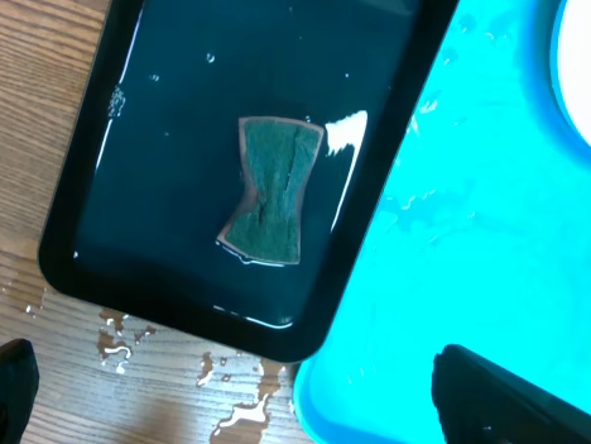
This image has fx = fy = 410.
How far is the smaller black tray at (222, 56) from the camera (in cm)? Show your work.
Real span ≈ 19.2 cm
Opposite edges: (87, 85), (384, 179)
Span in pixels = √((384 - 87)² + (179 - 85)²) = 312 px
Depth = focal length · real span / span in pixels = 410 · 19.2 / 312 = 25.2 cm
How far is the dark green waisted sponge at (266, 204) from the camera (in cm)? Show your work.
Real span ≈ 9.0 cm
Opposite edges: (256, 260), (282, 119)
Span in pixels = √((282 - 256)² + (260 - 119)²) = 143 px
Depth = focal length · real span / span in pixels = 410 · 9.0 / 143 = 25.8 cm
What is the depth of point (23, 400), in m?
0.09
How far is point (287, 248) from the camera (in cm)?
26.6
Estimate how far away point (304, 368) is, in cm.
29.8
